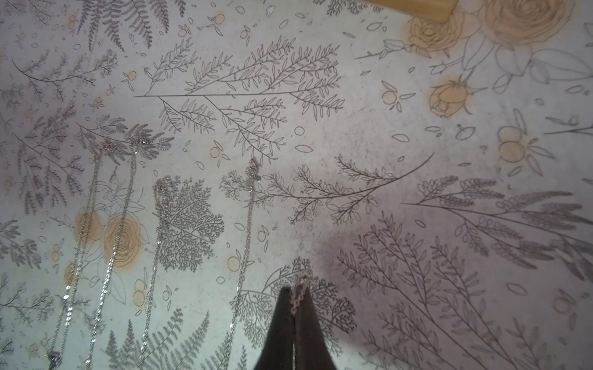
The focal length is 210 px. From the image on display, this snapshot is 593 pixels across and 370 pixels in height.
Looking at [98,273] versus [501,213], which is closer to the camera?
[501,213]

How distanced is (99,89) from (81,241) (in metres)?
0.124

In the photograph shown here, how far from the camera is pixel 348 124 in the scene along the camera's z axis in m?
0.125

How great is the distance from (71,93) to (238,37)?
17.5 cm

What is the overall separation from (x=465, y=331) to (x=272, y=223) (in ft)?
0.361

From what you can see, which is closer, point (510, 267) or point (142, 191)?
point (510, 267)

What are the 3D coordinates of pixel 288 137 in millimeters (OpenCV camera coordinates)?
(-3, -26, 134)

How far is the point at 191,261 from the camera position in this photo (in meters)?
0.143

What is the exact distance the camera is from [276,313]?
77 millimetres

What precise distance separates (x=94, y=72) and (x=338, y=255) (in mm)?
256

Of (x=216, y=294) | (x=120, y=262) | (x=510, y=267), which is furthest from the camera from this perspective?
(x=120, y=262)

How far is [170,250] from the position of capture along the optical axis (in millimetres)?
148

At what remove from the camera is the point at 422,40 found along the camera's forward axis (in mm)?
119

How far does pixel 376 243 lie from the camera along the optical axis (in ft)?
0.376

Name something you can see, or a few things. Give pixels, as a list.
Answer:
- necklace (296, 302)

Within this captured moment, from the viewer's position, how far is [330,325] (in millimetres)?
116

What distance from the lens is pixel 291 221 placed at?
0.128m

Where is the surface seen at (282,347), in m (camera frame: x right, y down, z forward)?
(-0.003, 0.047, 0.063)
